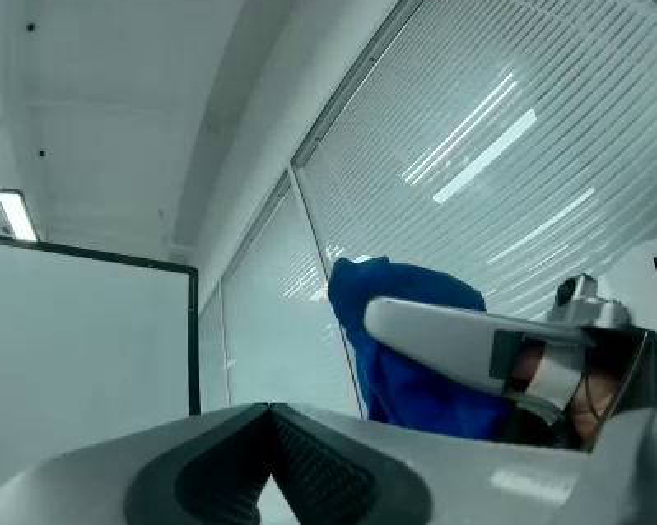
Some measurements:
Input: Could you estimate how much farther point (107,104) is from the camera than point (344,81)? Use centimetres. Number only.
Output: 31.1
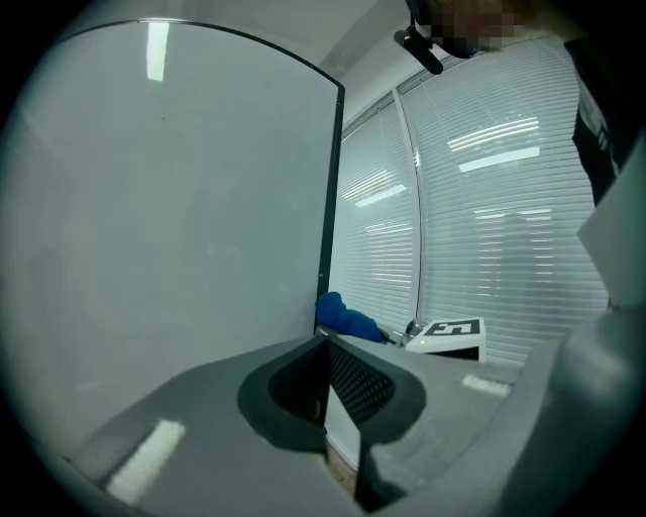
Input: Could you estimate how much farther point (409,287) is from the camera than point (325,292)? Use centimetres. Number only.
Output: 33.9
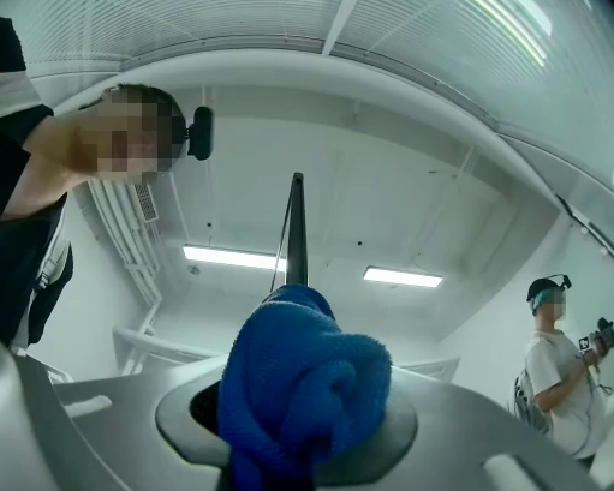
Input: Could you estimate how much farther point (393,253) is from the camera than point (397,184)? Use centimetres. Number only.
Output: 59.7
